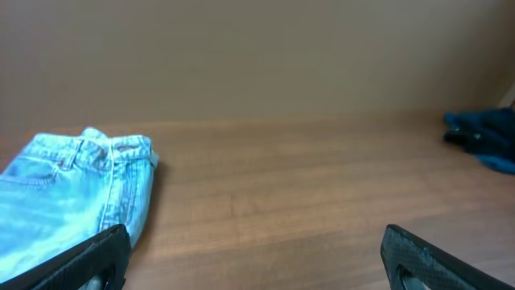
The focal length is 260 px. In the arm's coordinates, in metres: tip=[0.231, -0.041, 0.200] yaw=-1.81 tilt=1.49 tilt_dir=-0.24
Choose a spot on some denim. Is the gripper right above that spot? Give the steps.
Denim: pixel (76, 180)
Spot straight below the gripper: below the picture
Offset right in the picture ≈ -0.245 m
Offset up in the picture ≈ 0.219 m
Picture right, in the arm's axes = (cos(yaw), sin(yaw)) = (cos(-1.81), sin(-1.81)) = (-0.237, -0.972)
Picture up, in the arm's axes = (-sin(yaw), cos(yaw)) = (0.972, -0.237)
Move = offset right × picture right + offset up × picture up = -0.245 × (-0.237, -0.972) + 0.219 × (0.972, -0.237) = (0.271, 0.186) m
New position = tip + move = (0.231, -0.041) + (0.271, 0.186) = (0.502, 0.145) m
Distance to move = √(0.271² + 0.186²) = 0.329 m
Lined up (within 0.02 m)? 0.329 ≥ 0.02, so no
